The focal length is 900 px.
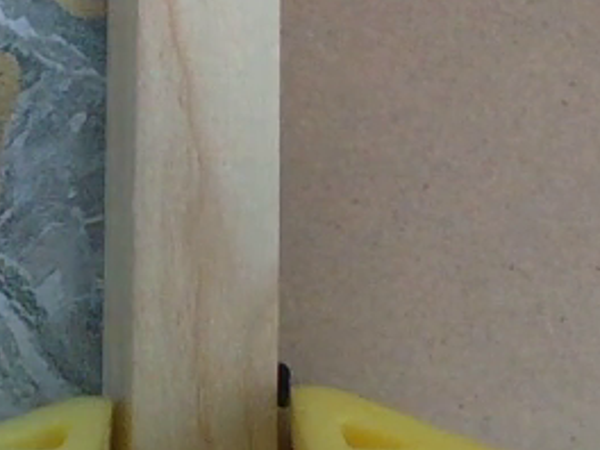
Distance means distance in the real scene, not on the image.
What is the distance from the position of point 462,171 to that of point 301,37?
0.03 m

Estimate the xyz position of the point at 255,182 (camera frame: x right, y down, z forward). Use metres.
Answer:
(-0.005, -0.004, 0.092)

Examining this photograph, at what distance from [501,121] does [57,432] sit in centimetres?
7.0

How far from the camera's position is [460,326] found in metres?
0.12

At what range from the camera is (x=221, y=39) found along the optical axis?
0.09 metres

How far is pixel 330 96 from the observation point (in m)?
0.11

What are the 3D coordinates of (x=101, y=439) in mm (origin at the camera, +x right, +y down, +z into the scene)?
(-17, 19, 79)

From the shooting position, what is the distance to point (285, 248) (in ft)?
0.36

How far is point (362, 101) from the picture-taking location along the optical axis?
113 millimetres

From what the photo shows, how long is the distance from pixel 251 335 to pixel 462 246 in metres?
0.04

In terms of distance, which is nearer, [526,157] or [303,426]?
[303,426]

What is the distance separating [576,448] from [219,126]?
6.9 cm

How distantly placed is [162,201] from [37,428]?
0.02m

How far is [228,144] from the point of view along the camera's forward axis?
9.0 cm

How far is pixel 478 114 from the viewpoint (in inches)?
4.67

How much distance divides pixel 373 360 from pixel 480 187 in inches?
1.03

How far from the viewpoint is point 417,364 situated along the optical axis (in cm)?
11.8

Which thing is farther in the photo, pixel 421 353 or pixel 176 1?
pixel 421 353

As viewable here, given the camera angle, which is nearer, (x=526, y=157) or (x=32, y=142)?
(x=32, y=142)

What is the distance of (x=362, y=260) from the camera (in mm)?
114

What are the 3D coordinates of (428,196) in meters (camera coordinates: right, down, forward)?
(0.016, -0.004, 0.117)
